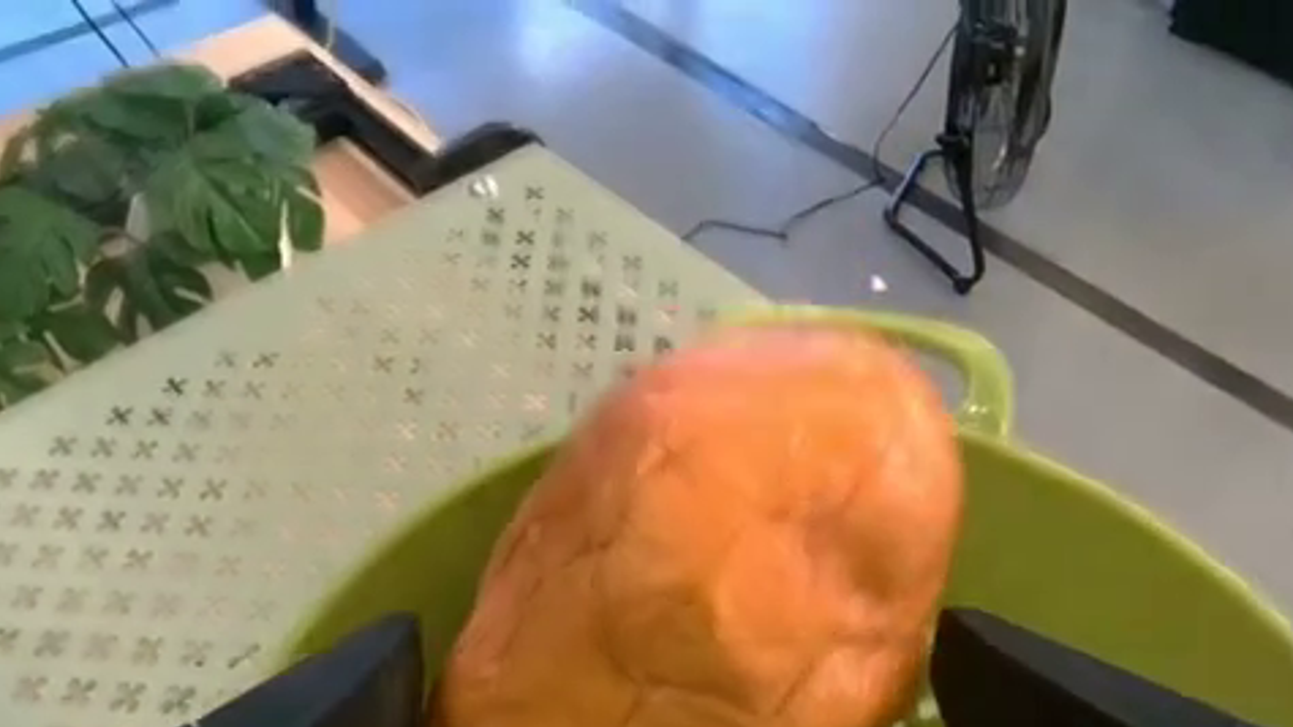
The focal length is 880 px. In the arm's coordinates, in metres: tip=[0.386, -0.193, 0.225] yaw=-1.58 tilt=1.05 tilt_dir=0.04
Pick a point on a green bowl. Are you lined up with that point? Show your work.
Green bowl: at (1139, 614)
Spot straight below the gripper: (698, 639)
Gap right in the image ≈ 0.069 m
Gap up in the image ≈ 0.017 m
Image right, in the arm's axes = (cos(yaw), sin(yaw)) = (cos(-1.58), sin(-1.58)) = (-0.009, -1.000)
Image up, in the arm's axes = (-sin(yaw), cos(yaw)) = (1.000, -0.009)
Move = gap right × image right + gap up × image up = 0.069 × (-0.009, -1.000) + 0.017 × (1.000, -0.009) = (0.016, -0.069) m
Goal = tip + move = (0.386, -0.193) + (0.016, -0.069) = (0.402, -0.262) m
Length of the move = √(0.016² + (-0.069)²) = 0.071 m
Lined up (within 0.02 m)? 0.071 ≥ 0.02, so no
